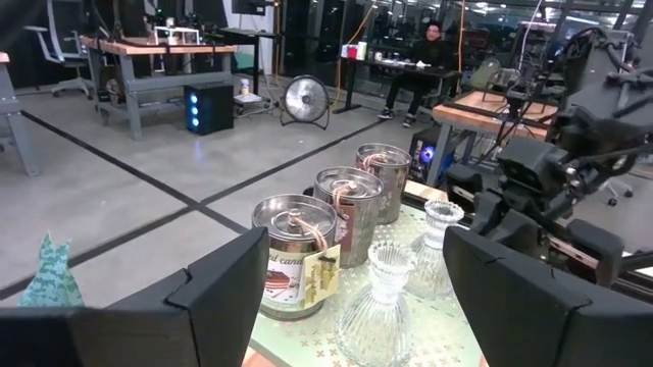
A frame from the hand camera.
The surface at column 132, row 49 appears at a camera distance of 9.5 ft.
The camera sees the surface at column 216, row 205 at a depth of 7.8 ft.
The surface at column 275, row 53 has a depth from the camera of 16.5 ft.
